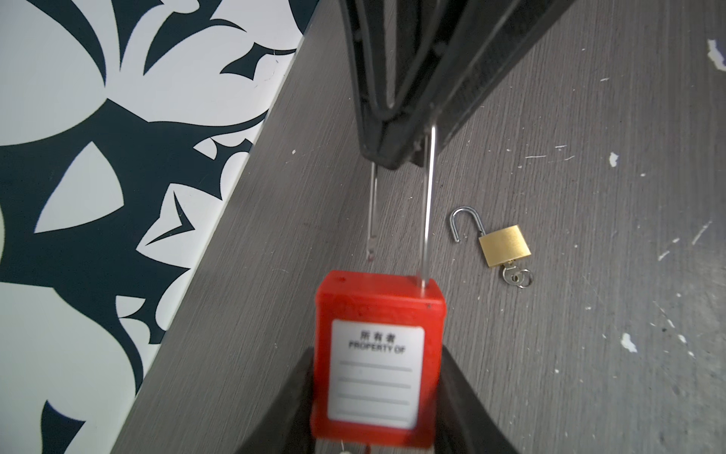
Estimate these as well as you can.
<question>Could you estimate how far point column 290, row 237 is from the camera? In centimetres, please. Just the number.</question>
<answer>35.1</answer>
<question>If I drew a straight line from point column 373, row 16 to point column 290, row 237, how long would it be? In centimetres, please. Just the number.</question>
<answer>31.3</answer>
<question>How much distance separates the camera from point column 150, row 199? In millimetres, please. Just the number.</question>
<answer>388</answer>
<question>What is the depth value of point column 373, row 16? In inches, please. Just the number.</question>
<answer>2.7</answer>
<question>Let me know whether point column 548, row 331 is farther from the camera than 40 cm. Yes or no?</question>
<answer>No</answer>
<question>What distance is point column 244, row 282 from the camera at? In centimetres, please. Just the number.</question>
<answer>36.2</answer>
